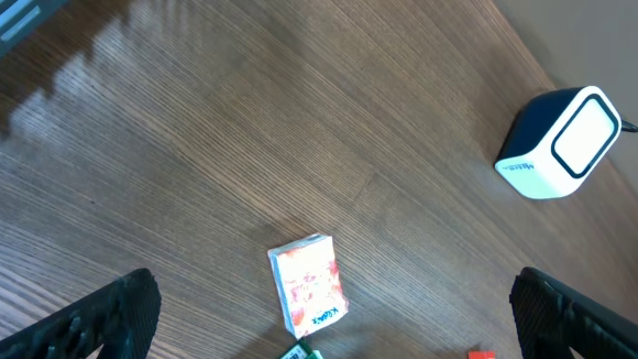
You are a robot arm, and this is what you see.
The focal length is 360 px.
Relative to the gripper, how far over to the left or right is the white barcode scanner? Use a full sentence.
The side-to-side move that centers the gripper on the white barcode scanner is 250 mm to the right.
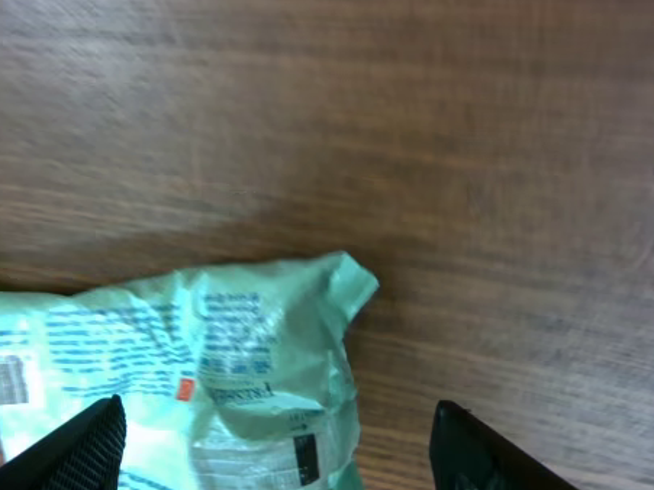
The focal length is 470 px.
Relative to the gripper, how far over to the left or right is the teal packet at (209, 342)? Use a full sentence.
The side-to-side move that centers the gripper on the teal packet is 16 mm to the left.
